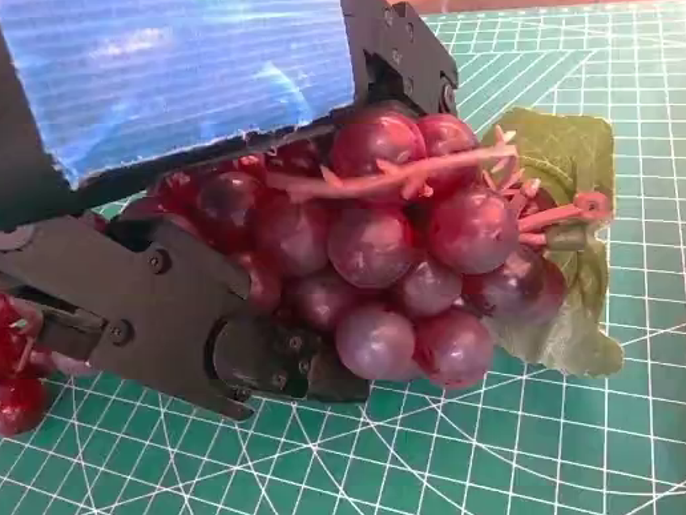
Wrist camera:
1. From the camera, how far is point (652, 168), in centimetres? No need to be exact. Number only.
16
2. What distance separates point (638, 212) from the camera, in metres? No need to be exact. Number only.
0.15
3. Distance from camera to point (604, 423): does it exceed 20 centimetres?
No
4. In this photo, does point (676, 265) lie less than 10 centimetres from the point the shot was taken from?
No
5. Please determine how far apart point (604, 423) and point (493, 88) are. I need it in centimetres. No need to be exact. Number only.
14
